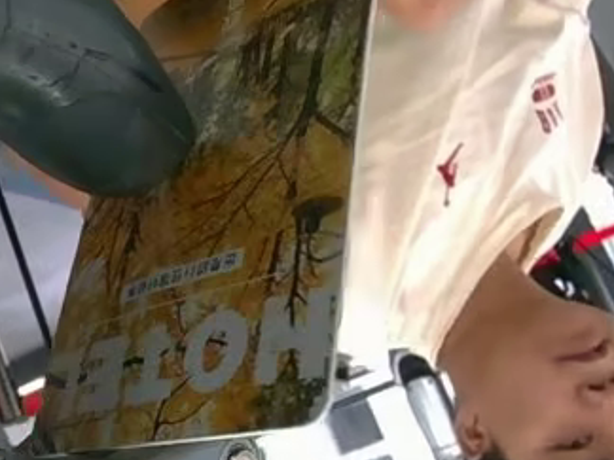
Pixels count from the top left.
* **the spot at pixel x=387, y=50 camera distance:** 31.4 inches
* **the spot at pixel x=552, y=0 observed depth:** 35.9 inches
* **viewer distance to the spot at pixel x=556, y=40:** 35.7 inches
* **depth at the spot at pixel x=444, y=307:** 33.3 inches
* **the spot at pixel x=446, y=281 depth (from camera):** 32.8 inches
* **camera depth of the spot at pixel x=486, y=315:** 33.6 inches
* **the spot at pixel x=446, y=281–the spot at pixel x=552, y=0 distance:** 12.3 inches
